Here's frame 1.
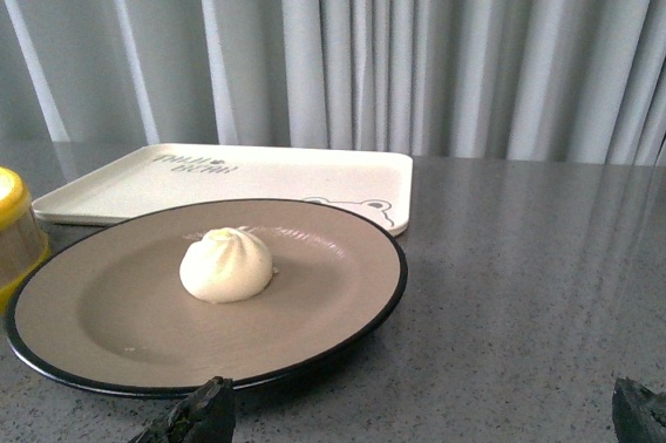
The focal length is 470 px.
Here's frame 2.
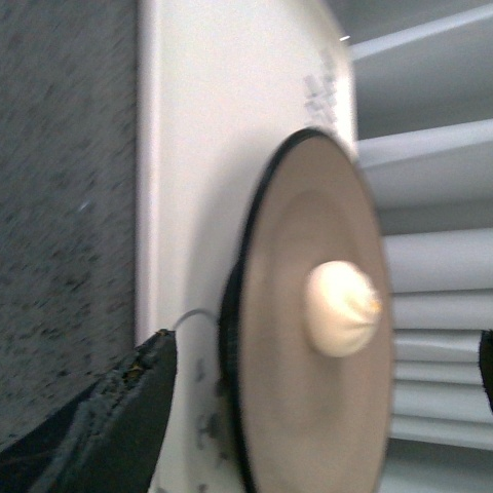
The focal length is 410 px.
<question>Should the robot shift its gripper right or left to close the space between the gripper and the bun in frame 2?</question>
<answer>Right</answer>
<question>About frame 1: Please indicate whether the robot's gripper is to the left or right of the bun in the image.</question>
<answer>Right</answer>
